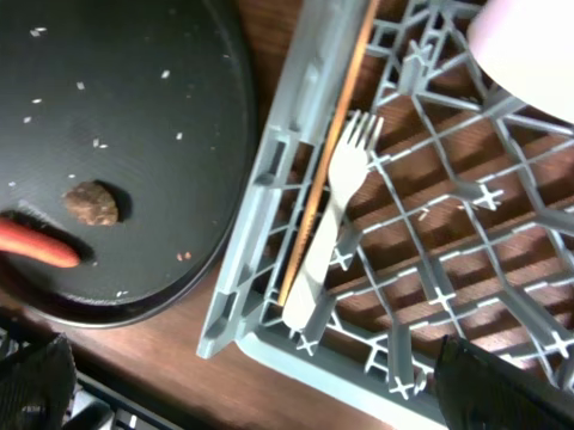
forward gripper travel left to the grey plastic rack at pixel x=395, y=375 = 8.0 cm
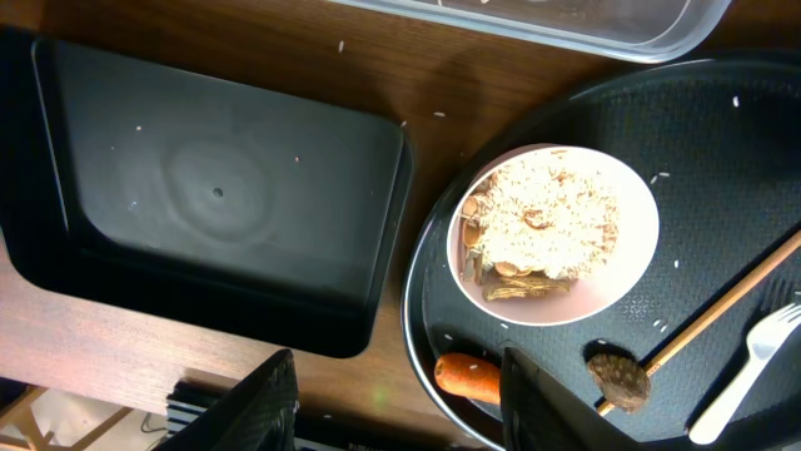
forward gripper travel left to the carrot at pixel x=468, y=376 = 16.6 cm
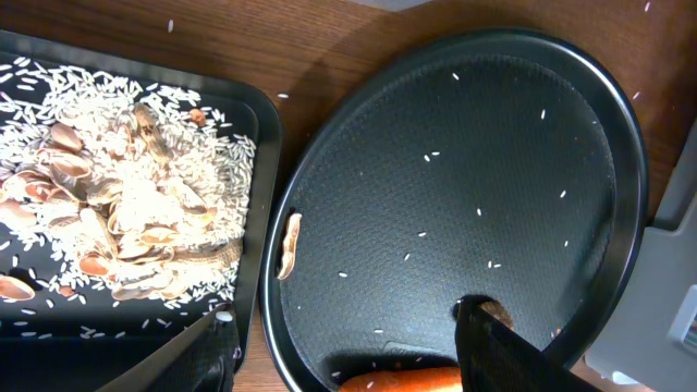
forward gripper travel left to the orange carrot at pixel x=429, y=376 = 13.8 cm
